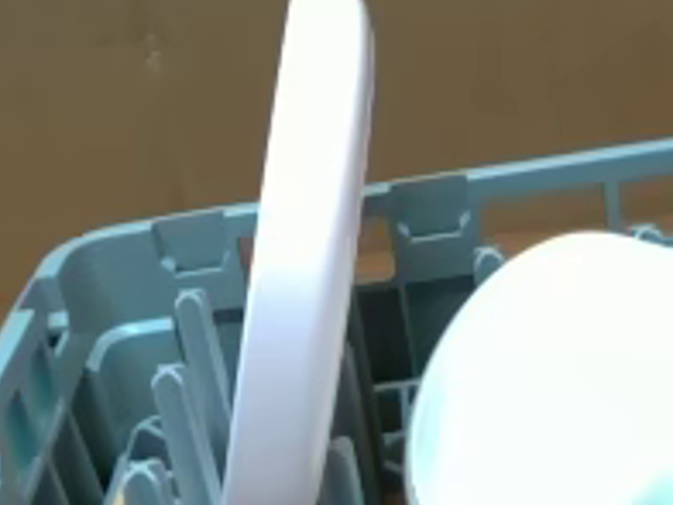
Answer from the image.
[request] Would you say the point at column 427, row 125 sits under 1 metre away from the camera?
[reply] yes
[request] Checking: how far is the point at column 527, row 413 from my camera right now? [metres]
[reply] approximately 0.287 metres
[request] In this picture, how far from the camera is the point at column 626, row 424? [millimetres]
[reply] approximately 264 millimetres
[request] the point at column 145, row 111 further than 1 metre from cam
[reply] no
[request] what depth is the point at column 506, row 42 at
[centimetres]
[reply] approximately 58.8 centimetres
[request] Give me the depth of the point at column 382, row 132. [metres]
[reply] approximately 0.609 metres
